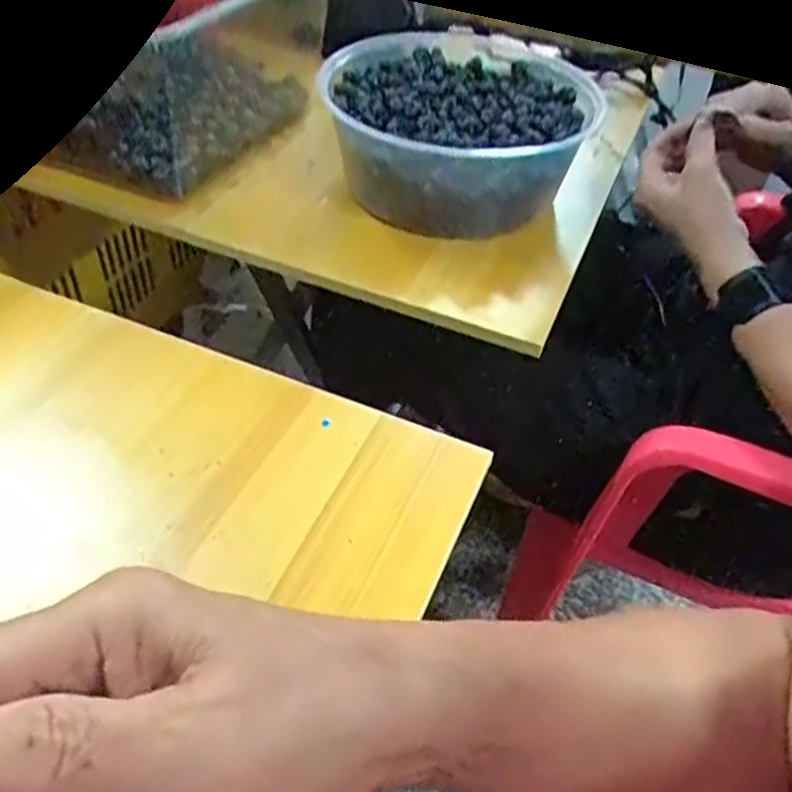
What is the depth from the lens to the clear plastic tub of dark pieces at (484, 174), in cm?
66.7
